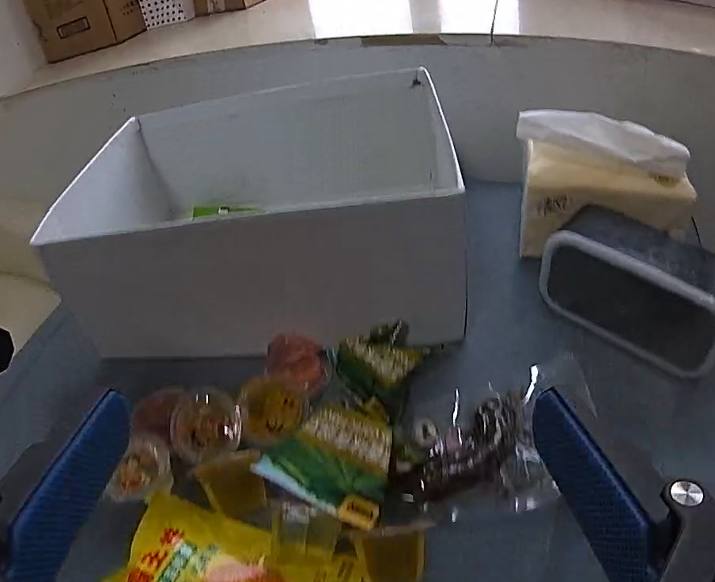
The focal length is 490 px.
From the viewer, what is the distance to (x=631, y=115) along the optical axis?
0.428 metres

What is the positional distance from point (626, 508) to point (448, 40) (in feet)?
1.579

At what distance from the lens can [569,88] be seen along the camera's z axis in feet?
1.427

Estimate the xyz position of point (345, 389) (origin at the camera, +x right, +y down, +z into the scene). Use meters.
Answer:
(-0.008, 0.064, 0.312)

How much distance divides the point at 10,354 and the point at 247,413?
0.474 ft

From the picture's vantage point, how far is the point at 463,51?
44.9 centimetres

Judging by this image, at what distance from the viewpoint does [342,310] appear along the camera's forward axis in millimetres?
307

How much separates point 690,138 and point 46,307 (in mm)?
1081

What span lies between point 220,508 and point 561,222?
298 millimetres

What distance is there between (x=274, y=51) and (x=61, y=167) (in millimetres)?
534

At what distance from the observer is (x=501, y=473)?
24.9cm

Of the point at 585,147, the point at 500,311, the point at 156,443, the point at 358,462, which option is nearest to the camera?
the point at 358,462

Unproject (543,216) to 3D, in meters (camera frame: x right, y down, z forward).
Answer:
(0.138, -0.053, 0.339)

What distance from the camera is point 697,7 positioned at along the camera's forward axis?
507 mm

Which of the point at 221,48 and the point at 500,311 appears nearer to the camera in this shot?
the point at 500,311

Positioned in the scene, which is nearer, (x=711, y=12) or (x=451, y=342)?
(x=451, y=342)

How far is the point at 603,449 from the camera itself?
8.1cm

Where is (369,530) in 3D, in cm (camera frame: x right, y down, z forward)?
(0.7, 11.2, 20.7)

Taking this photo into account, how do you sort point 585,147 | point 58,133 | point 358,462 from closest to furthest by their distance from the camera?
point 358,462
point 585,147
point 58,133

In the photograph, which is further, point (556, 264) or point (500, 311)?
point (500, 311)

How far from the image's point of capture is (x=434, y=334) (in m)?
0.324

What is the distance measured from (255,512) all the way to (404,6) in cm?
60.0

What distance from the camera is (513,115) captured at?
0.477m
